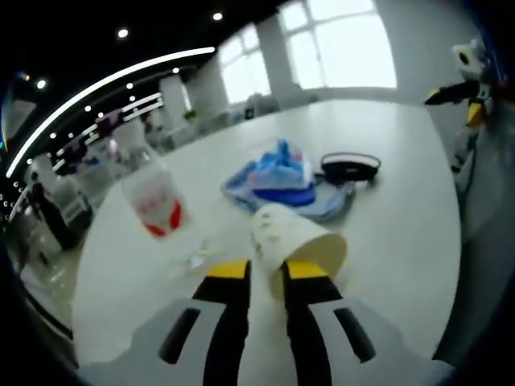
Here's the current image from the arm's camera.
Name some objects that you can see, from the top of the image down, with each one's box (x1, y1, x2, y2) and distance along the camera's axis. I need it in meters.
- clear plastic bottle: [121, 145, 191, 239]; 0.129 m
- black round object: [320, 152, 381, 186]; 0.310 m
- blue cloth: [221, 161, 354, 222]; 0.219 m
- white paper cup: [251, 203, 348, 298]; 0.122 m

